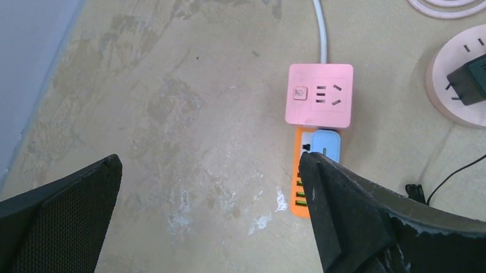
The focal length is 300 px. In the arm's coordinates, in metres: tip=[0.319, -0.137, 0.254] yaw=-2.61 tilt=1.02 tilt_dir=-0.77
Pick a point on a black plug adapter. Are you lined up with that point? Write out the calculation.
Black plug adapter: at (484, 78)
Spot straight below the gripper: (301, 150)
Error right in the image ~ 0.165 m
Error up in the image ~ 0.061 m
Image right, in the arm's axes = (cos(yaw), sin(yaw)) = (cos(-2.61), sin(-2.61)) = (-0.862, -0.507)
Image up, in the arm's axes = (-sin(yaw), cos(yaw)) = (0.507, -0.862)
Move = error right * image right + error up * image up = 0.165 * (-0.862, -0.507) + 0.061 * (0.507, -0.862) = (-0.111, -0.136) m
New position = tip + move = (0.319, -0.137) + (-0.111, -0.136) = (0.208, -0.273) m
Length of the move = sqrt((-0.111)**2 + (-0.136)**2) = 0.176 m
Lined up (within 0.02 m)? 0.176 >= 0.02, so no
